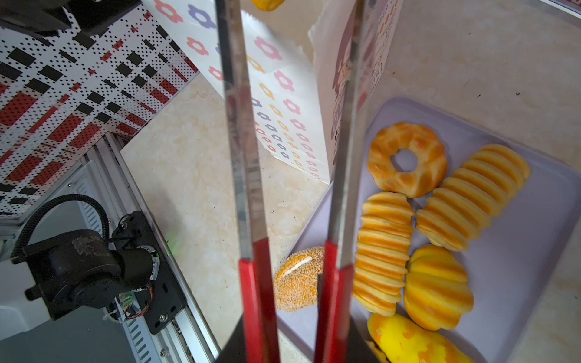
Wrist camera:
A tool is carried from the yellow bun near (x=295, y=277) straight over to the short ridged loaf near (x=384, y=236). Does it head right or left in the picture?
Right.
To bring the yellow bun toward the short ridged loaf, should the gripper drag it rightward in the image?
Yes.
